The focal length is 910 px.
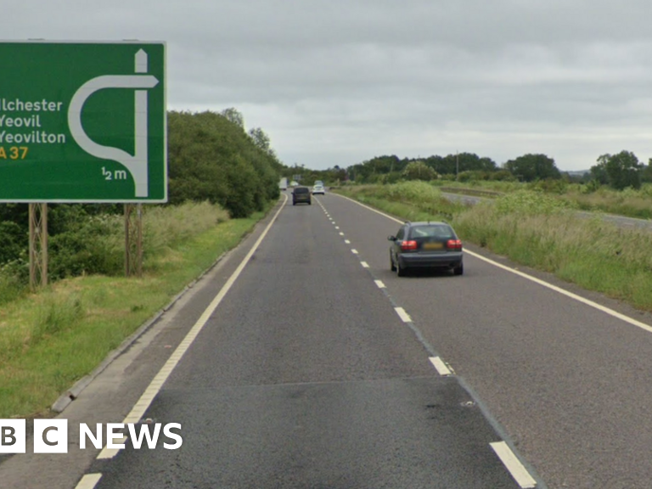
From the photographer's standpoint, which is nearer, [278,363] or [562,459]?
[562,459]

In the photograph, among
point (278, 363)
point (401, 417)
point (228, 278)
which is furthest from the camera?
point (228, 278)

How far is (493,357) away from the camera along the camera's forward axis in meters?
11.2

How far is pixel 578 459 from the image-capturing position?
6696mm

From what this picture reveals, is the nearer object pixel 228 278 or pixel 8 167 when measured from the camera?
pixel 8 167

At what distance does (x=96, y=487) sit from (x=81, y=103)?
50.0 ft

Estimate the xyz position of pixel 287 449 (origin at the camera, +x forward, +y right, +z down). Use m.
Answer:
(7.31, -0.31, 1.65)

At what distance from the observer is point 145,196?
2088cm

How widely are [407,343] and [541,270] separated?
12179mm

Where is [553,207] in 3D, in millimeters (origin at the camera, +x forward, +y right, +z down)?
(37045, 9350, -1521)

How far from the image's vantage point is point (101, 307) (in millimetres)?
17129

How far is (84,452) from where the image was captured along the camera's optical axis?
7.55 meters

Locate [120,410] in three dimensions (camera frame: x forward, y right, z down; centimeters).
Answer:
(903, -202, 163)

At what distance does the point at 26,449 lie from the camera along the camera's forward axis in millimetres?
7674

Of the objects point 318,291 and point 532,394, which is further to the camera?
point 318,291

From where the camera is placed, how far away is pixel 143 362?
1175 centimetres

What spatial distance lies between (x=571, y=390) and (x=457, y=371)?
1563 millimetres

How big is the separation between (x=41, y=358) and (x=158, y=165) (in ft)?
32.1

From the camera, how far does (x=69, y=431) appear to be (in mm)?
8221

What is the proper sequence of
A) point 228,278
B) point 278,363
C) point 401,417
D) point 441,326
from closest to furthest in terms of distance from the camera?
point 401,417
point 278,363
point 441,326
point 228,278

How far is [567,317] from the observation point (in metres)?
14.8

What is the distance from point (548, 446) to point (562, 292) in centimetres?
1191

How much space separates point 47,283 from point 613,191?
63.9 m
